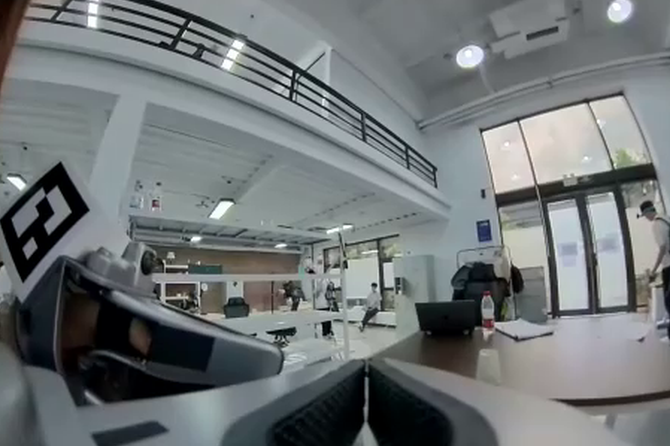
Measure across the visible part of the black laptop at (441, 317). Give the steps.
True span ≈ 30.3 cm
Edges: (418, 317), (476, 317)
Apparent span = 476 − 418 = 58 px
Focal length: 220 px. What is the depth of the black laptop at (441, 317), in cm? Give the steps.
Distance = focal length × true span / apparent span = 220 × 30.3 / 58 = 114.9 cm
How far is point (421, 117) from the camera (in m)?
4.839
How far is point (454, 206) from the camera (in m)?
4.749
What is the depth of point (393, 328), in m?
5.430
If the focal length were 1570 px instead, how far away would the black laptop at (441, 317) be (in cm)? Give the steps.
Distance = focal length × true span / apparent span = 1570 × 30.3 / 58 = 820.2 cm
